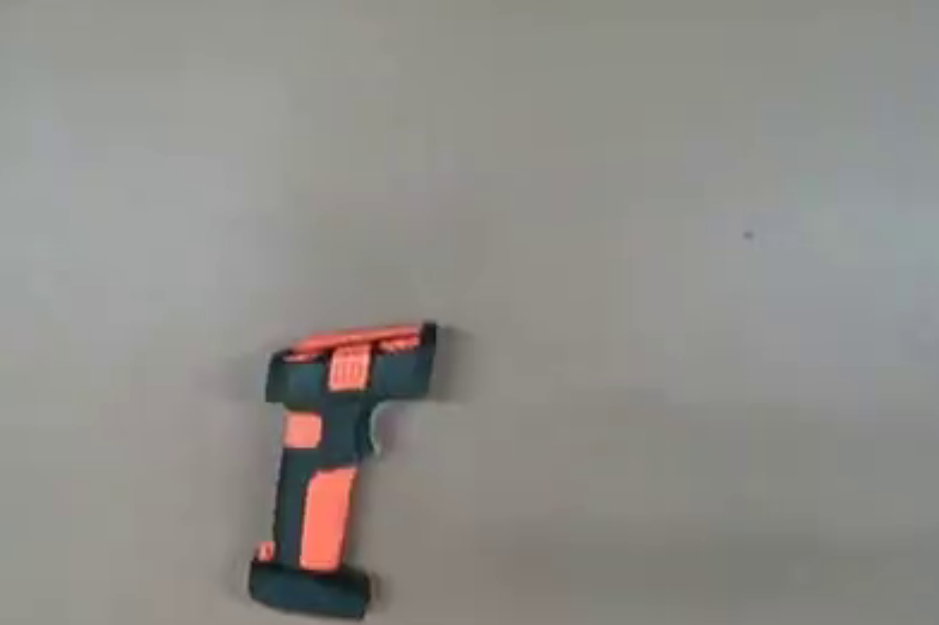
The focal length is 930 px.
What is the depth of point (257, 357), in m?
0.599
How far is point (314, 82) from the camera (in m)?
0.570
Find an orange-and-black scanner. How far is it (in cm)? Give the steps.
Position in the image: (329, 381)
Opposite edges: (319, 613), (355, 330)
Apparent size = √((355 - 319)² + (613 - 330)²) = 285 px
Physical size ≈ 18.3 cm
Depth = focal length · physical size / apparent size = 930 · 18.3 / 285 = 59.7 cm
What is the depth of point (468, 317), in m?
0.591
